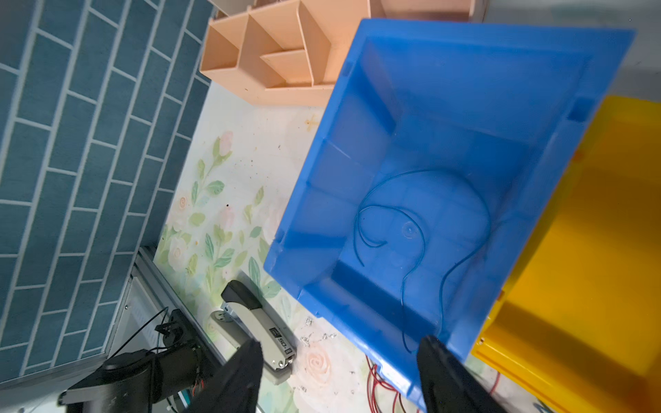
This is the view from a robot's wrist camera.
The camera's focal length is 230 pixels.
Order the blue bin at 469,105 and the stapler by distance to the camera: which is closest?
Answer: the blue bin
Please check if the blue bin at 469,105's width goes beyond 100 mm. Write 1 for yes and 0 for no.
Answer: 1
Please report the distance between the lens and the yellow plastic bin at 570,336.
Answer: roughly 184 mm
